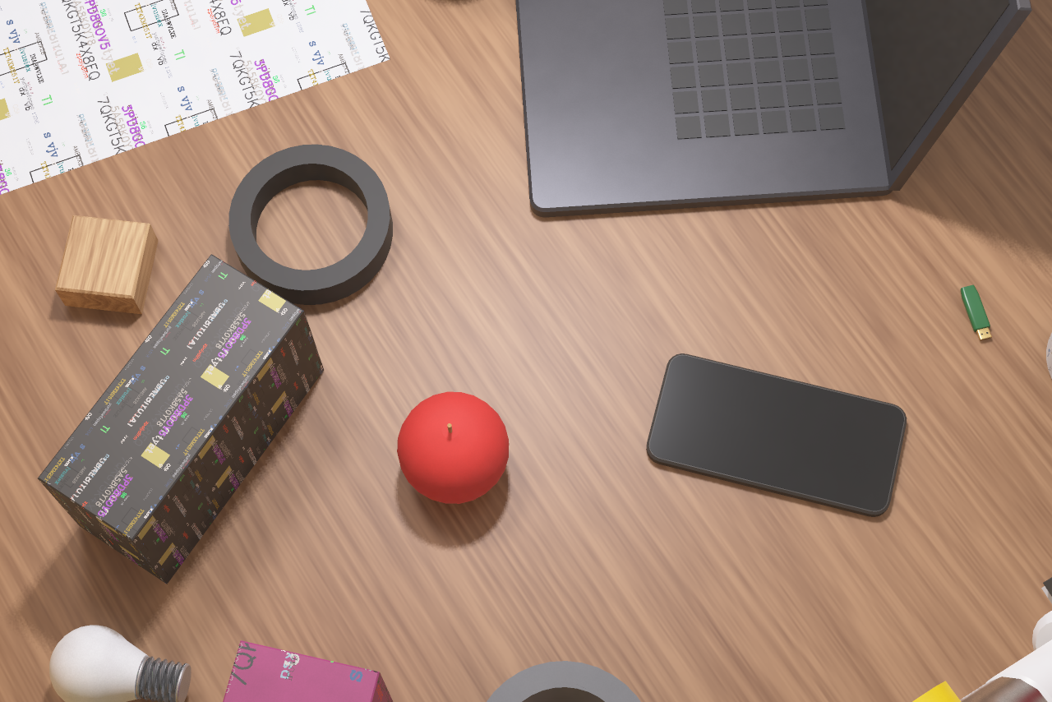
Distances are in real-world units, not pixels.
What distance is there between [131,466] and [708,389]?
1.174 feet

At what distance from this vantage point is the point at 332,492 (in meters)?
1.141

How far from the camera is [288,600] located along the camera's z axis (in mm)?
1117

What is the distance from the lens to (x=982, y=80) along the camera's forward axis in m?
1.239

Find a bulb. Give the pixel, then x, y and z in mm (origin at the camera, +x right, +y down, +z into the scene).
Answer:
(113, 670), at (-238, 184, 1060)

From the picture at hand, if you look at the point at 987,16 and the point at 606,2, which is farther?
the point at 606,2

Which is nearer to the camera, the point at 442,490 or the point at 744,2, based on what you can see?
the point at 442,490

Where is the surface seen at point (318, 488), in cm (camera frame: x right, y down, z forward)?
(-12.9, 8.6, 114.2)

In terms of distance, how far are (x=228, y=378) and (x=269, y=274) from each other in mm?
125

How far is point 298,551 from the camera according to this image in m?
1.128

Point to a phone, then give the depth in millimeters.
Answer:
(777, 435), 1141 millimeters

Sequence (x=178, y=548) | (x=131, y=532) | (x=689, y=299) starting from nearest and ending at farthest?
(x=131, y=532) < (x=178, y=548) < (x=689, y=299)

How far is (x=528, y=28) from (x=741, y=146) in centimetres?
16.7

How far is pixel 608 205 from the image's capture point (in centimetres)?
119.7

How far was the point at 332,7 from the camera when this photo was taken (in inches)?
49.94

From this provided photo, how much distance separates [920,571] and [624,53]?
39.6 centimetres

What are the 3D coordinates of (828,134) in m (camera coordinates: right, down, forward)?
(0.200, -0.143, 1.213)

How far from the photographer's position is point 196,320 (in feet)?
3.533

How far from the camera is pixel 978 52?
1.053 metres
